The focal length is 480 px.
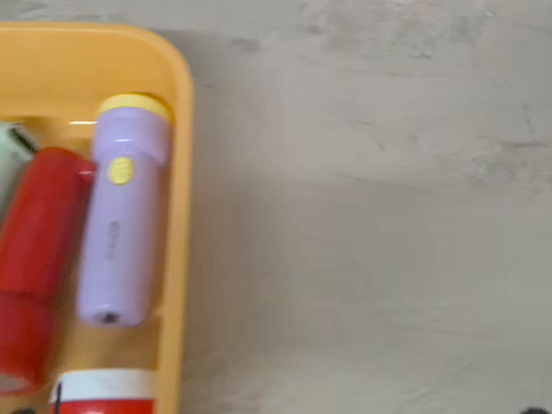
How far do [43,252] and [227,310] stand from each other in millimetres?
103

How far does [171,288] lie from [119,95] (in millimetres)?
154

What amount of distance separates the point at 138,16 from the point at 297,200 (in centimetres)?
20.2

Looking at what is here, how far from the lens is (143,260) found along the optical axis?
256 millimetres

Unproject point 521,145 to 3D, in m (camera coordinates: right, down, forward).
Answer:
(0.172, -0.041, 0.335)

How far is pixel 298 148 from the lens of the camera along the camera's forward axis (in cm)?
32.9

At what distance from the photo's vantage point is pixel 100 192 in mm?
268

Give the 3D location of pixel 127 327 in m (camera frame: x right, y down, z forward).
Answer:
(-0.081, 0.061, 0.270)

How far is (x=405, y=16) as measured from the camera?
1.284 feet

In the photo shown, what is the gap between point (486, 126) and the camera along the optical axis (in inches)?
13.44

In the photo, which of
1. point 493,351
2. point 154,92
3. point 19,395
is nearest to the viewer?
point 19,395

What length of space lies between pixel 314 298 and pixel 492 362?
101 mm

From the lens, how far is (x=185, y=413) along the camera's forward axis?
0.833 feet

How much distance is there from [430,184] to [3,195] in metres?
0.26

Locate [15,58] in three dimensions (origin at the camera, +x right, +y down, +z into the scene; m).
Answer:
(-0.161, -0.086, 0.294)

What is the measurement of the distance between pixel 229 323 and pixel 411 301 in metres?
0.10

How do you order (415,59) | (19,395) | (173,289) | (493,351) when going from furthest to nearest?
(415,59)
(493,351)
(19,395)
(173,289)

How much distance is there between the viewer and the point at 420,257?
0.29 m

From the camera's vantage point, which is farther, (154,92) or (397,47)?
(397,47)

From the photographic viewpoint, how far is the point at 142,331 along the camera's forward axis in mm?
270

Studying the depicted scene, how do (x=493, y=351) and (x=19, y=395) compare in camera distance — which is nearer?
(x=19, y=395)

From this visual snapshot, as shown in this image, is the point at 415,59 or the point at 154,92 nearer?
the point at 154,92

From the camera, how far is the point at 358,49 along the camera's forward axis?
0.37m
